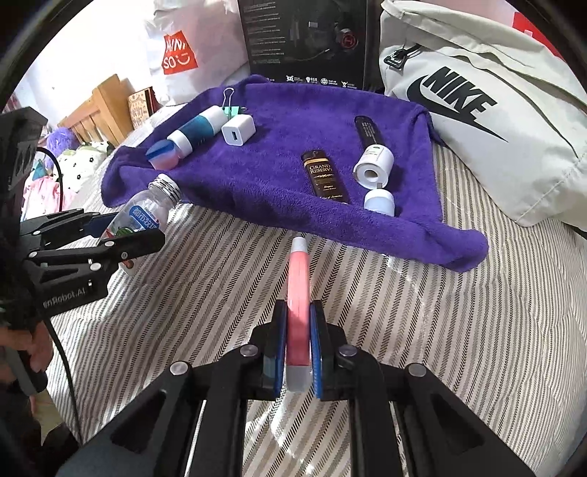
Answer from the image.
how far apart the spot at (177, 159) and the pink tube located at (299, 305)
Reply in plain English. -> My estimate is 22.7 cm.
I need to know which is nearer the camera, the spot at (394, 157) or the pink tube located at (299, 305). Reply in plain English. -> The pink tube located at (299, 305) is nearer the lens.
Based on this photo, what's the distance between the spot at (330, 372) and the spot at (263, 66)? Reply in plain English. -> 44.6 cm
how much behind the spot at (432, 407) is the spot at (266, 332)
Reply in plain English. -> 4.6 cm.
